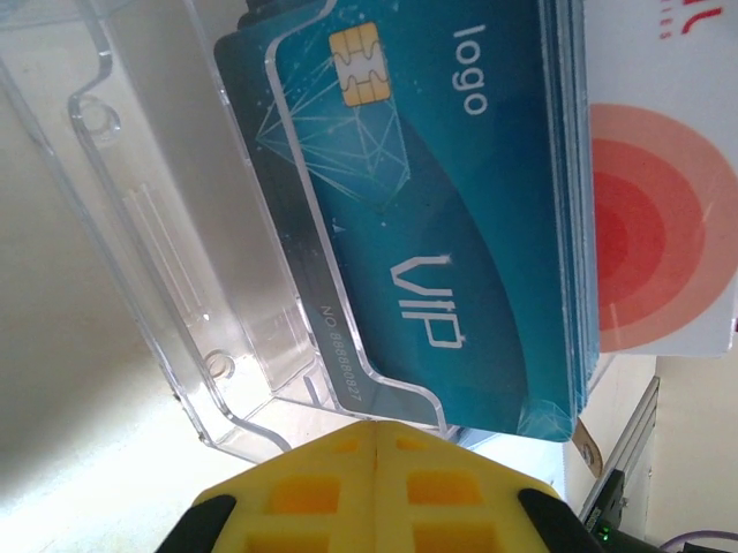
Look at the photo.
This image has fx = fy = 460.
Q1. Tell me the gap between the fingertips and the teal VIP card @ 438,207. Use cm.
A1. 5.0 cm.

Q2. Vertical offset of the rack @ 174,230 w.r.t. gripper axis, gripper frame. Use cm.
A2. Up by 3.7 cm.

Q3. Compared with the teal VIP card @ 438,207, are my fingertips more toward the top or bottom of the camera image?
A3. Bottom.

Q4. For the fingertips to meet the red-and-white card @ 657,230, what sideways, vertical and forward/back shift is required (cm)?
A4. Right by 5.1 cm, then up by 4.4 cm, then forward by 0.9 cm.

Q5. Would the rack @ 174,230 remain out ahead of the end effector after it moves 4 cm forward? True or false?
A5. False.

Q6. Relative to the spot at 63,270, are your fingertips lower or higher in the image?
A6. Lower.

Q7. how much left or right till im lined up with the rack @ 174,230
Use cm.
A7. Left by 4.6 cm.

